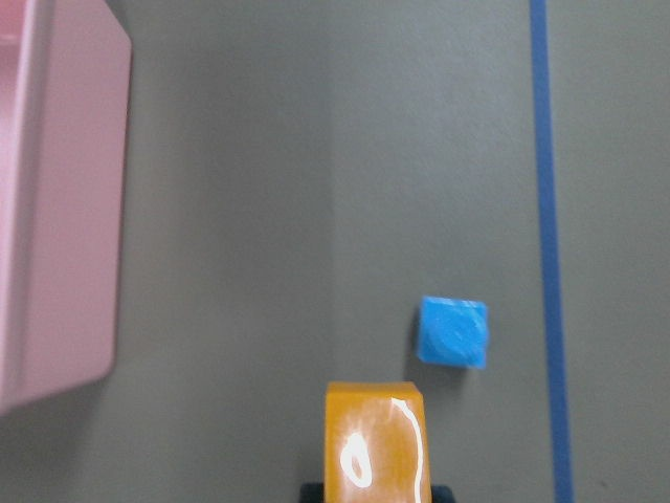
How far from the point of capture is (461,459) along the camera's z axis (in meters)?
0.269

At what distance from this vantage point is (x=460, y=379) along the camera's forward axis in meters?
0.276

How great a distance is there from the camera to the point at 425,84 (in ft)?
1.008

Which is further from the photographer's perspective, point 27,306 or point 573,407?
point 573,407

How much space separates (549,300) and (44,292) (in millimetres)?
264

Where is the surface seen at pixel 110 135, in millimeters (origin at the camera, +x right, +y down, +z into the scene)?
(-137, -69, 294)

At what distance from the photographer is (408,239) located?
0.958 ft

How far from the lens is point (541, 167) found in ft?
0.957

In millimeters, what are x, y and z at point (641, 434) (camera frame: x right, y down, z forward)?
(166, 101, 263)

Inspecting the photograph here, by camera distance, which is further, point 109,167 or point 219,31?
point 219,31

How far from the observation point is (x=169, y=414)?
0.288 m

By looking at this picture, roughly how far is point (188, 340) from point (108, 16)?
202mm

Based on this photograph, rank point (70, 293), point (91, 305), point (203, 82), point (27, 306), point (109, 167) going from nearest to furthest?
point (27, 306) → point (70, 293) → point (91, 305) → point (109, 167) → point (203, 82)

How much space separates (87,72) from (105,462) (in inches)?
8.86

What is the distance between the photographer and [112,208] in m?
0.296

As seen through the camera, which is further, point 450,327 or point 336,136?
point 336,136

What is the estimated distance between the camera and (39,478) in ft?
0.948

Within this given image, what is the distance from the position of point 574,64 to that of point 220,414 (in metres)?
0.303

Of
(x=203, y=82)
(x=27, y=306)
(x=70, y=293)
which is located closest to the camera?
(x=27, y=306)

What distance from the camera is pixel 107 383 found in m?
0.295

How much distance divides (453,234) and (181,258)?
0.553 feet

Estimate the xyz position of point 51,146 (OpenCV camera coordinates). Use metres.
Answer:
(-0.137, -0.050, 0.233)

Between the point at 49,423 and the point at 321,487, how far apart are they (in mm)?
213
